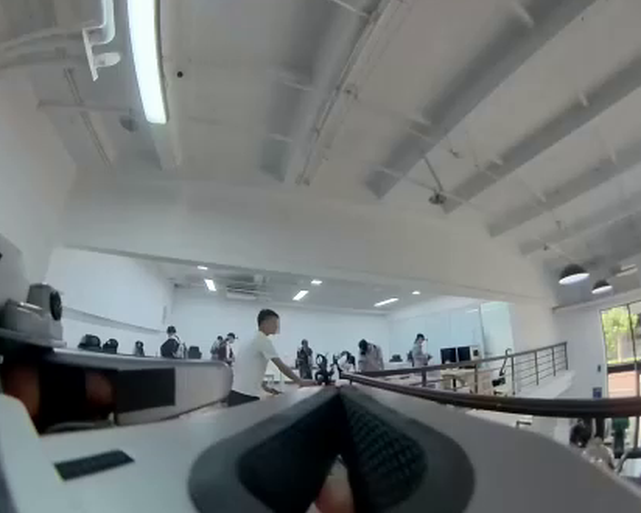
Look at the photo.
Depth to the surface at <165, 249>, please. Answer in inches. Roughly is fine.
90 in.
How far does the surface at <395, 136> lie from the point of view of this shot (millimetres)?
2511 mm.
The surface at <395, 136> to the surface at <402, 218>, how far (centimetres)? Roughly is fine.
141 cm.
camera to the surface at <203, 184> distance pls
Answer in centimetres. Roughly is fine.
266 cm.
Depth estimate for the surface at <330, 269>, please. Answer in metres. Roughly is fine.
2.85 m.
